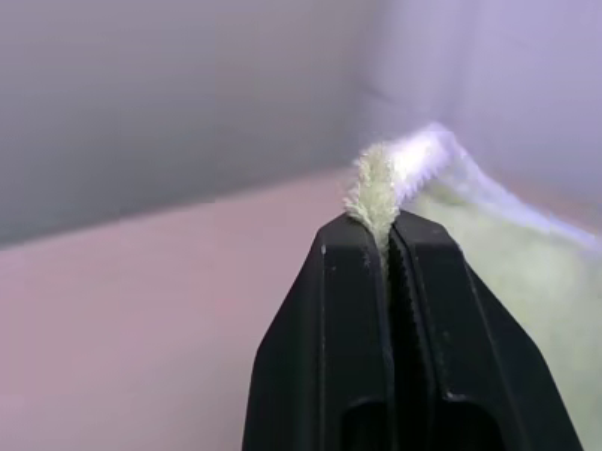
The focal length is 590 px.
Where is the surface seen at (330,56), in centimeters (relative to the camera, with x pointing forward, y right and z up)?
(81.6, 4.2, 23.9)

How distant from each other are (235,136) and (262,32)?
14.0 centimetres

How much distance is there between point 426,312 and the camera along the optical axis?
2.66 inches

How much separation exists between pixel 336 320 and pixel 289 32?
734 millimetres

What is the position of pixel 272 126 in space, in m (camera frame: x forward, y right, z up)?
(0.808, -0.039, 0.138)

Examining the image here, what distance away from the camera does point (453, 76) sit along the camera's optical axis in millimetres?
826

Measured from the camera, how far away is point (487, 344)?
0.065 meters

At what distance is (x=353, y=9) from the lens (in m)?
0.804

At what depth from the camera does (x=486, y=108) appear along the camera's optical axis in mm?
811

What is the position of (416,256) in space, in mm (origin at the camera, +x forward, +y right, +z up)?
(75, 15, -4)

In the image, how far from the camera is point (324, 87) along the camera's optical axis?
0.836m

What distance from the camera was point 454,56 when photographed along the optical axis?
0.816 m

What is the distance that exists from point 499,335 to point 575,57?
2.571 feet

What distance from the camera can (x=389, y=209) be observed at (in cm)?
9.0

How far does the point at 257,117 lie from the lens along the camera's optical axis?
0.783 metres

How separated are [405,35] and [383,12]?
47mm
